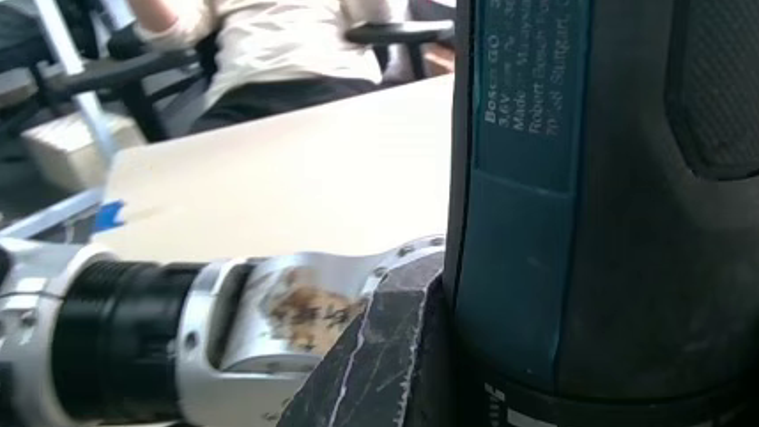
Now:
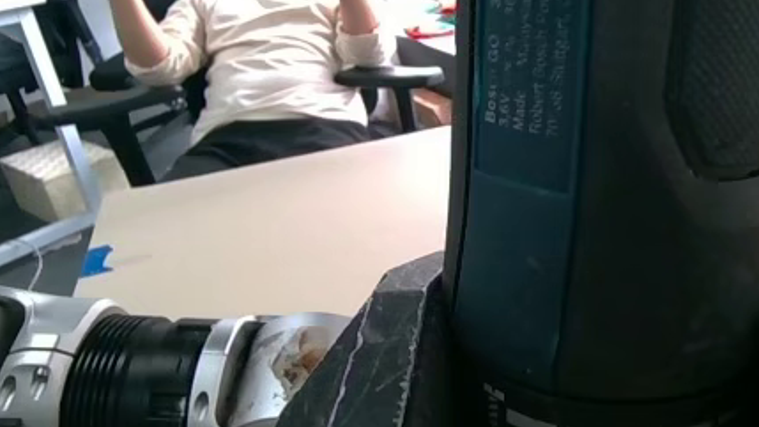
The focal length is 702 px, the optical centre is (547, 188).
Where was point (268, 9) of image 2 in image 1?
out of view
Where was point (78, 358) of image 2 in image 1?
[67, 302]
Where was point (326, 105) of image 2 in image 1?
[338, 64]
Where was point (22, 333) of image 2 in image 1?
[8, 278]
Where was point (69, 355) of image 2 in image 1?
[58, 298]
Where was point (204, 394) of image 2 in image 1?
[192, 334]
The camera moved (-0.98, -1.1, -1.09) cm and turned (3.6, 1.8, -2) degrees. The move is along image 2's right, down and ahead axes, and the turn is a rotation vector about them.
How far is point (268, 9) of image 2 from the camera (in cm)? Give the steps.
Match in image 1: out of view, so can't triangulate
Estimated depth ≈ 152.0 cm
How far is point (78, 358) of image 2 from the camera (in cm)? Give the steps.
Match in image 1: (67, 302)
Lens distortion: small
Without the rotation = (67, 302) rotated by (-3.6, -1.8, 2) degrees = (23, 333)
Disparity in x = 23 − 78 = -55 px
Pixels from centre = 23 − 547 = -524 px
Depth = (focal length × move right − pixels from centre × move ahead) / disparity = (702 × (-0.98) − (-524) × (-1.09)) / (-55) = (-687.96 − 571.16) / (-55) = -1259.12 / (-55) = 22.9 cm
